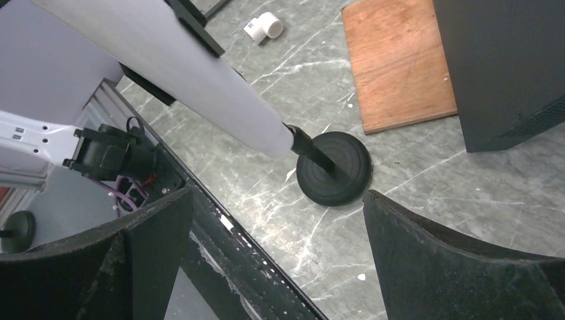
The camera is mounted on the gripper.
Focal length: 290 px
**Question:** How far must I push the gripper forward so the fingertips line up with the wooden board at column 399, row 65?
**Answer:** Roughly 28.6 cm.

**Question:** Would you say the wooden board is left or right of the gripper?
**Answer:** That's right.

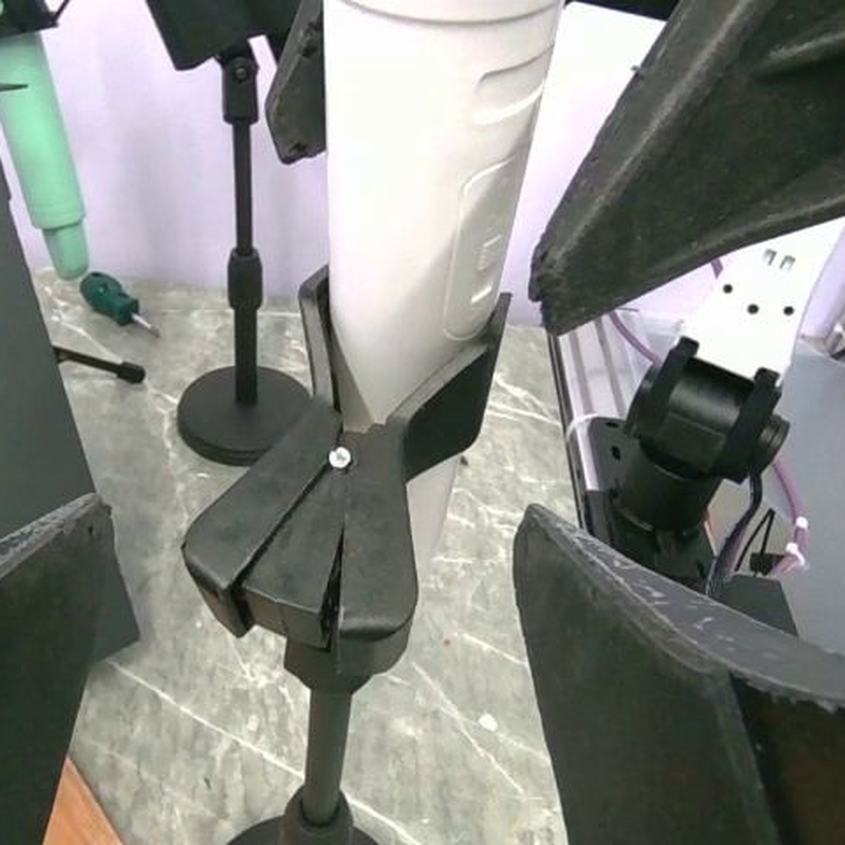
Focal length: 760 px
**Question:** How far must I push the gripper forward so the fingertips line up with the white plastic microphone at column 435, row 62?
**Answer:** Roughly 2.1 cm.

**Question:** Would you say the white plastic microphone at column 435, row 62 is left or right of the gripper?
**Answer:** That's right.

